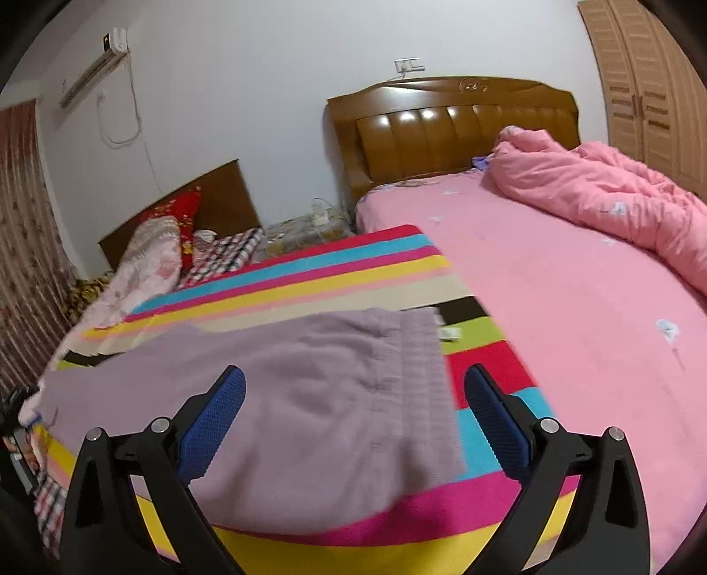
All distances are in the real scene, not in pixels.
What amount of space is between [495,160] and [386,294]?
87.4 cm

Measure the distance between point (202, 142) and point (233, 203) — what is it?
18.29 inches

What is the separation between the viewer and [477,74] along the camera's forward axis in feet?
3.676

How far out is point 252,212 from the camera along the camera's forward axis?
5.084ft

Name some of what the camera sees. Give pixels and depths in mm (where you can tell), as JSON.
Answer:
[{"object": "socket plate", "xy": [409, 65], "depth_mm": 1131}, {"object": "air conditioner", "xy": [95, 67]}, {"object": "pale wall", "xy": [248, 89], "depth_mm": 1161}, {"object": "cluttered low bedside stand", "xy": [305, 230], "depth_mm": 1338}, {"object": "louvred wardrobe", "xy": [641, 80]}]

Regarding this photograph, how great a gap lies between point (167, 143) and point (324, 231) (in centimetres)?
127.1

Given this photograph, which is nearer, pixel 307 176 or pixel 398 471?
pixel 398 471

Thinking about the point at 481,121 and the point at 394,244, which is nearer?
the point at 394,244

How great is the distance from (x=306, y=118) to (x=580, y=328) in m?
1.568

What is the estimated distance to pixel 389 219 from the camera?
0.888 metres

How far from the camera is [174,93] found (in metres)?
1.082

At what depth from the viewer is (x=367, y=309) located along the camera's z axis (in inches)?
12.53

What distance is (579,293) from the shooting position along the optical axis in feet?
1.216

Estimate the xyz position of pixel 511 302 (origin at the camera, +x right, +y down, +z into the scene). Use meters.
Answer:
(0.269, 0.015, 0.414)

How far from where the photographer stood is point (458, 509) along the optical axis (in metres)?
0.130

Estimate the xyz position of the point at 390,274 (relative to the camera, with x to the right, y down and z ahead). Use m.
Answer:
(0.054, -0.029, 0.414)

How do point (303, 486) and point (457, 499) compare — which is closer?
point (457, 499)

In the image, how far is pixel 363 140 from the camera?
1.246 meters
